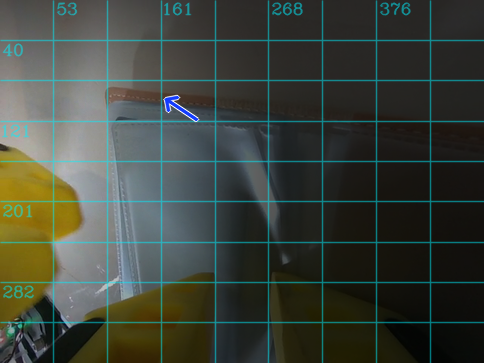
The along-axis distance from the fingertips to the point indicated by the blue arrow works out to 1.6 inches.
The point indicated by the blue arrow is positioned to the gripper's left.
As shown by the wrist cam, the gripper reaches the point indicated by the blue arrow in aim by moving up.
